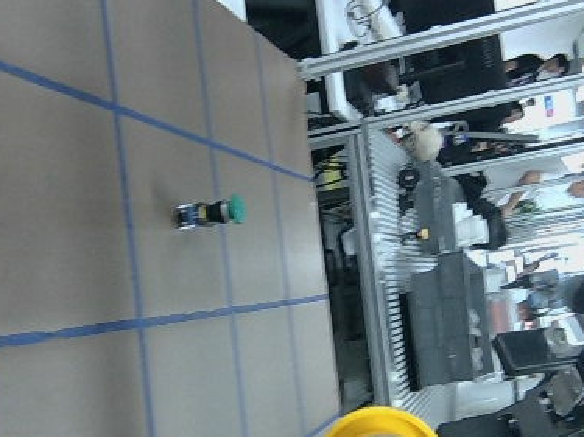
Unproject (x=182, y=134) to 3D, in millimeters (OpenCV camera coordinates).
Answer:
(-142, -109, 970)

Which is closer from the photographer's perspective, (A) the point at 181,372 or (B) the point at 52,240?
(B) the point at 52,240

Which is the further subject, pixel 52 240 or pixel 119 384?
pixel 119 384

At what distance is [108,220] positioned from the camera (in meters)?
0.772

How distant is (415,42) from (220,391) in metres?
0.781

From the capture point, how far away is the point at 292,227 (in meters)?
1.324

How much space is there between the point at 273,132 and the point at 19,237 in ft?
2.400

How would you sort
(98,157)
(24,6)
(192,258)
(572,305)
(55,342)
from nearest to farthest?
1. (572,305)
2. (55,342)
3. (24,6)
4. (98,157)
5. (192,258)

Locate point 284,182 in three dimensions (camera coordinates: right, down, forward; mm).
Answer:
(-14, -64, 1328)

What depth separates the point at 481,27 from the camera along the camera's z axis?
4.330 ft

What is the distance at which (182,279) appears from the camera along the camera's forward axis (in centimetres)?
90.0

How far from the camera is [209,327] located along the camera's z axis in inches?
37.29

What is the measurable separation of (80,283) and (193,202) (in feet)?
0.921

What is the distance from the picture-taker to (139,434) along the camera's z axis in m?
0.754

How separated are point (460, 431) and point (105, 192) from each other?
51.5 cm

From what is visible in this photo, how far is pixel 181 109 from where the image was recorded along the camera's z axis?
98.5 centimetres

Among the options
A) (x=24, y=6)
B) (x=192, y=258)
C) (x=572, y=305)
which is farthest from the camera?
(x=192, y=258)

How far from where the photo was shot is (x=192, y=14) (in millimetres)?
1068

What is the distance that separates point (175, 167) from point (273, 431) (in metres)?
0.439

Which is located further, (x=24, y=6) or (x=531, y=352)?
(x=24, y=6)

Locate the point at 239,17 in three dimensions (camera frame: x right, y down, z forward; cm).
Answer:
(-8.9, -34.2, 127.5)

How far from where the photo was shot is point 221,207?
913mm

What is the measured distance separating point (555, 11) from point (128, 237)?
2.890 feet
